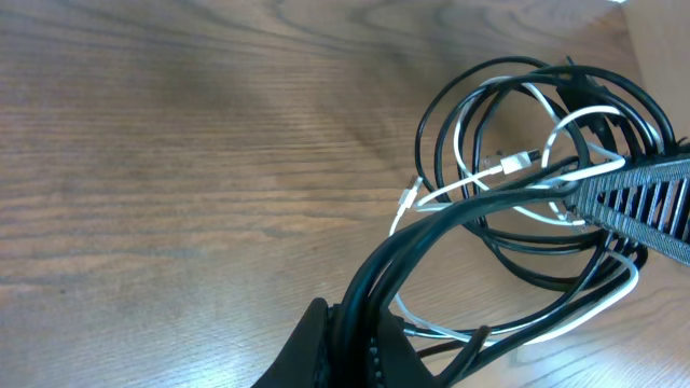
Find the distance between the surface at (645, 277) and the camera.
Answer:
It's about 61.3 centimetres away.
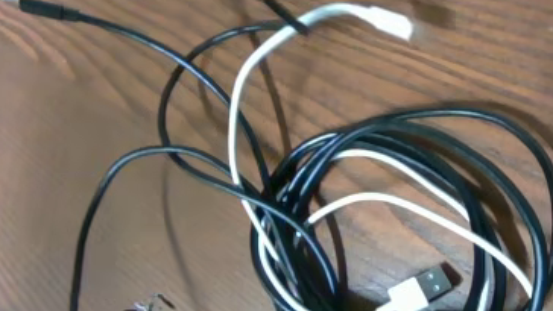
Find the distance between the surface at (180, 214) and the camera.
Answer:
It's about 31.3 centimetres away.
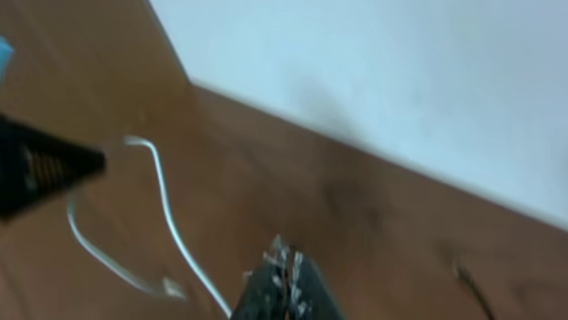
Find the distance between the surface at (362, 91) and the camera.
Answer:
It's about 63.4 centimetres away.
